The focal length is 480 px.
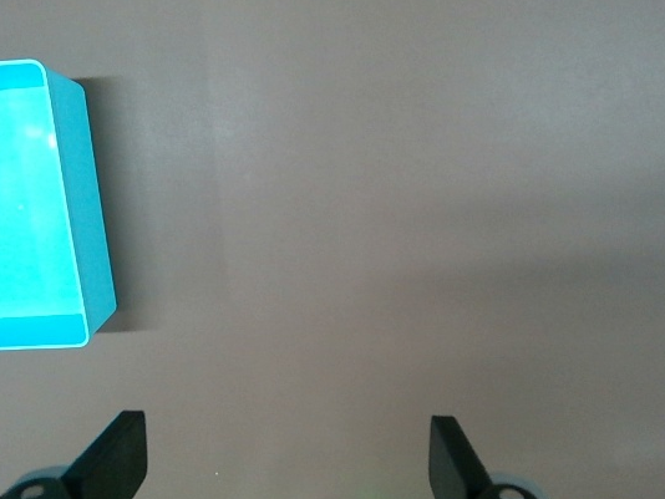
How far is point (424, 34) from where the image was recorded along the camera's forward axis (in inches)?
23.16

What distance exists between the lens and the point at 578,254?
0.642m

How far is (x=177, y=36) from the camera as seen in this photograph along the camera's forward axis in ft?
1.924

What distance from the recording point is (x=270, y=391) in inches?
26.67

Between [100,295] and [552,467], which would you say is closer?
[100,295]

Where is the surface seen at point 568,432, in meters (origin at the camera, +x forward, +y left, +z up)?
(0.692, -0.339, -0.263)

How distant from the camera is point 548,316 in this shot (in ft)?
2.160

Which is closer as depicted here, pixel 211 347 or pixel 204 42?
pixel 204 42

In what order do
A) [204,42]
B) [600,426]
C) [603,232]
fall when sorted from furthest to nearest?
[600,426]
[603,232]
[204,42]

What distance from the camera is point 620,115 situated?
1.995 feet

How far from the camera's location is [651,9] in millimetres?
585

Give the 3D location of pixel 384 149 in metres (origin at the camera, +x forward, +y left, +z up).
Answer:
(0.614, -0.065, 0.126)

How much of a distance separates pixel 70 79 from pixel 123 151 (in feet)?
0.352

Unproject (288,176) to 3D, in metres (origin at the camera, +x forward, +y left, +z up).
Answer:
(0.620, 0.057, 0.094)

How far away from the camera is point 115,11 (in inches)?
22.84

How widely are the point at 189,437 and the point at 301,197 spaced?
387 millimetres

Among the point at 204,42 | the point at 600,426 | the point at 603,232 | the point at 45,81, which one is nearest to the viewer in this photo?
the point at 45,81

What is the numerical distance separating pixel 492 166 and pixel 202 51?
38.8cm

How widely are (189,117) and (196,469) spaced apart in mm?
504

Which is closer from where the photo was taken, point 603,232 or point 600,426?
point 603,232

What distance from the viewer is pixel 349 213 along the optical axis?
63.0 cm

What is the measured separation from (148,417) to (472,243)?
0.518 m

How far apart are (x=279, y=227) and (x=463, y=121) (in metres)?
0.268
